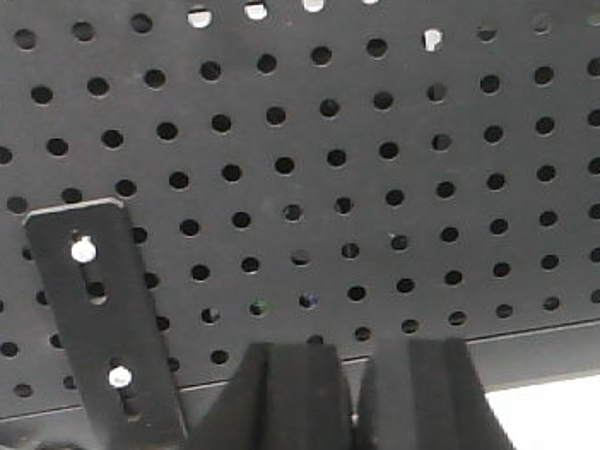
- the surface at x=231, y=127 depth (centimetres): 24
- the surface at x=517, y=47 camera distance (centimetres): 23
- sensor-to-surface at x=94, y=260 distance (centimetres): 26
- the surface at x=488, y=35 distance from lens (centimetres): 24
- the surface at x=405, y=21 depth (from camera) (centimetres): 23
- distance from the surface at x=93, y=57 to the surface at x=43, y=165 (centimetres): 4
